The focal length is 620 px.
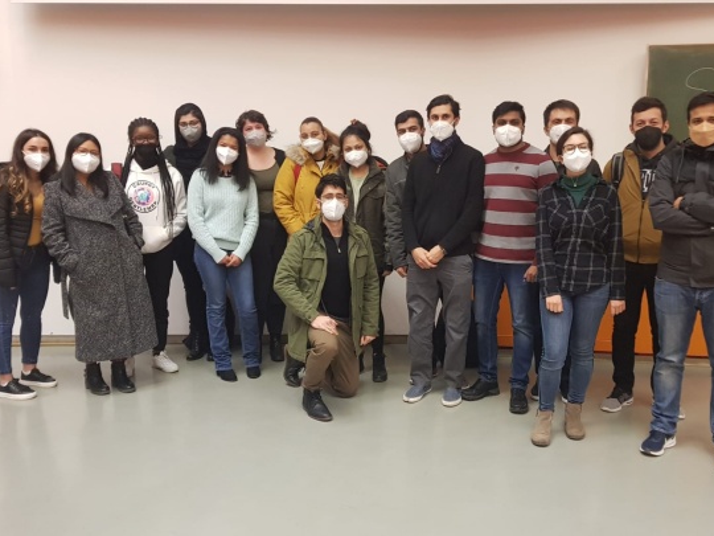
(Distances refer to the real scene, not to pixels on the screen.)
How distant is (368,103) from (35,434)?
2.85 metres

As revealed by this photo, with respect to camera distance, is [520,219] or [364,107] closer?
[520,219]

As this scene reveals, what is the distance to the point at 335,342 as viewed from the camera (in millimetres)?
3173

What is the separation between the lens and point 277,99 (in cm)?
439

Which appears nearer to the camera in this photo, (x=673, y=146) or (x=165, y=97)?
(x=673, y=146)

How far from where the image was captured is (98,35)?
4353mm

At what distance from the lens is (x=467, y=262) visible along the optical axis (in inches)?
126

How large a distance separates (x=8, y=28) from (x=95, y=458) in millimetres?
3163

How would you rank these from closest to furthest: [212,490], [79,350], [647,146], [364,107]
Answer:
[212,490] → [647,146] → [79,350] → [364,107]

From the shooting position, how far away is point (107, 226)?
3.46 meters

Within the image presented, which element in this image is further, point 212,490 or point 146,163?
point 146,163

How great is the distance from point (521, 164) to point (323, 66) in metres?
1.85

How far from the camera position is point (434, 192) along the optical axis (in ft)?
10.4

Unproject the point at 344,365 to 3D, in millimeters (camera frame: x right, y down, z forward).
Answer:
(-66, 527, 3347)

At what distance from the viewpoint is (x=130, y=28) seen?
14.2ft

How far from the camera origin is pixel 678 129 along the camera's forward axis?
3.91 m

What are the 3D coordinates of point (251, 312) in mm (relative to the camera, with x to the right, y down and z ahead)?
(-636, 273, 3795)

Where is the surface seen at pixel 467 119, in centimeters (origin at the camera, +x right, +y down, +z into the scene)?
(77, -104, 432)

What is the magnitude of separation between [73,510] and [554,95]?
3658 millimetres

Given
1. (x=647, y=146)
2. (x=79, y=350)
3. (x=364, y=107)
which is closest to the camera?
(x=647, y=146)

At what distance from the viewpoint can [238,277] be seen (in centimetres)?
375

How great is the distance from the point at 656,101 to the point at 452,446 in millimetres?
1934

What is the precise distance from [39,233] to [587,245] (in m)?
2.84
